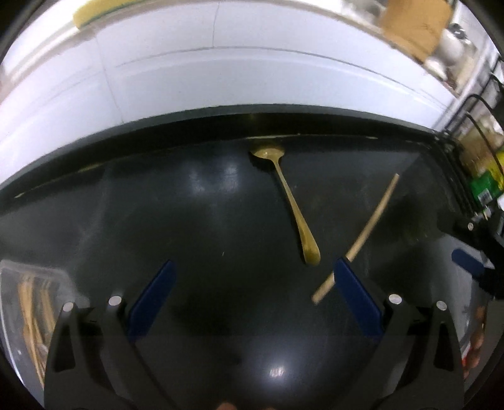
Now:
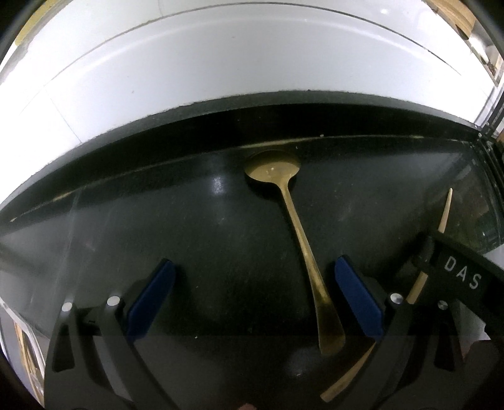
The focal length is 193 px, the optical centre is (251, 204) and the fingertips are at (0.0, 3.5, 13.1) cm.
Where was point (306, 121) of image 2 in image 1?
[289, 124]
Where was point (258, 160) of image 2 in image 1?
[257, 147]
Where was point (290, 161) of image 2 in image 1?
[278, 149]
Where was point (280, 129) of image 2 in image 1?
[271, 129]
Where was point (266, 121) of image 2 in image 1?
[263, 123]
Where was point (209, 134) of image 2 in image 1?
[226, 128]
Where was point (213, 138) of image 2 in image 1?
[228, 131]
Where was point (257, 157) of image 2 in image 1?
[257, 145]
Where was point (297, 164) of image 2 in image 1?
[283, 151]
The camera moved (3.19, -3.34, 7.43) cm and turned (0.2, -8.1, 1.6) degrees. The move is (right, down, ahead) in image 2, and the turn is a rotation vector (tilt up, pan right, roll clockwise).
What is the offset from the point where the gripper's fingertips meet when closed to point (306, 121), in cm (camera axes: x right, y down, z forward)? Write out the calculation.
In image 1: (289, 124)
Lens distortion: too large to triangulate
Depth by eye ≈ 14.5 cm
Right of the camera ≈ 4.5 cm
Down from the camera ≈ -6.8 cm
From the fingertips = (right, down, depth) - fingertips = (4.5, -6.8, 14.5) - (0.0, 3.5, 13.1) = (4.5, -10.3, 1.4) cm
Would closing now pinch that exact spot? no
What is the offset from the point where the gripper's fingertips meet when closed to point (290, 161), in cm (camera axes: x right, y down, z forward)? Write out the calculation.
In image 1: (278, 149)
Lens distortion: small
With the camera's turn undone = (278, 149) rotated by (-0.2, 8.1, -1.6) degrees = (305, 147)
Parallax in x = 305 - 290 = 15 px
Pixels from centre = 305 - 251 = 54 px
Depth = (focal length · move right - pixels from centre · move ahead) / parallax = (193 · 3.19 - 54 · 7.43) / 15 = (615.67 - 401.22) / 15 = 214.45 / 15 = 14.3 cm
Right of the camera = (x - centre x) · depth / focal length = (290 - 251) · 14.3 / 193 = 2.9 cm
Down from the camera = (y - centre y) · depth / focal length = (161 - 204) · 14.3 / 193 = -3.2 cm
From the fingertips = (right, down, depth) - fingertips = (2.9, -3.2, 14.3) - (0.0, 3.5, 13.1) = (2.9, -6.7, 1.2) cm
Would closing now pinch that exact spot? no
